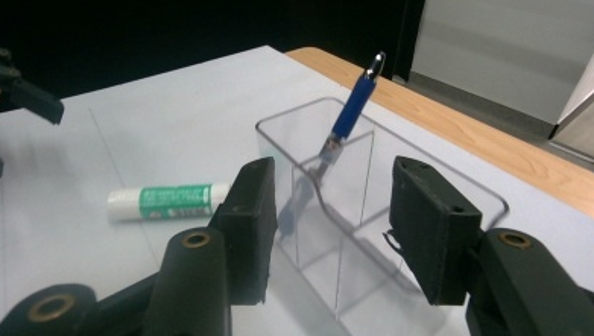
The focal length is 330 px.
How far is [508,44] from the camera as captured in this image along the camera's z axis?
4.490ft

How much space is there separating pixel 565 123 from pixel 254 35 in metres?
1.390

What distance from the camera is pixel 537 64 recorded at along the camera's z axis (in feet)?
4.317

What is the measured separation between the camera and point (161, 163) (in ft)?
1.101

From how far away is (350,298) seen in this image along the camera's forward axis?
0.583 feet

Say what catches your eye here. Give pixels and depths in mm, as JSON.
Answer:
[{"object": "pen", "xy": [347, 119], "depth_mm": 200}]

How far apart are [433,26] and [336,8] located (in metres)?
0.564

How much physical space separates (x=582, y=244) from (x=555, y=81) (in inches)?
54.90

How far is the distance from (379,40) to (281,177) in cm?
123.2

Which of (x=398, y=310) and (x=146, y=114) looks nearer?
(x=398, y=310)

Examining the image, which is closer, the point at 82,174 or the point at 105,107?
the point at 82,174

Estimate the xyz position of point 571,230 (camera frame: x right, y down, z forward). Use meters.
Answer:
(0.215, 0.049, 0.251)

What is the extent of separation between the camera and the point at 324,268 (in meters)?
0.191

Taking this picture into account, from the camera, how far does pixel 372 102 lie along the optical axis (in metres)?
0.421

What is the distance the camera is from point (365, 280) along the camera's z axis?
0.500ft

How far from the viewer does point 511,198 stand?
0.918ft

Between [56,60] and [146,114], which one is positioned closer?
[146,114]

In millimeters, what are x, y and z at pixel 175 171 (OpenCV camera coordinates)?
(-118, 3, 325)
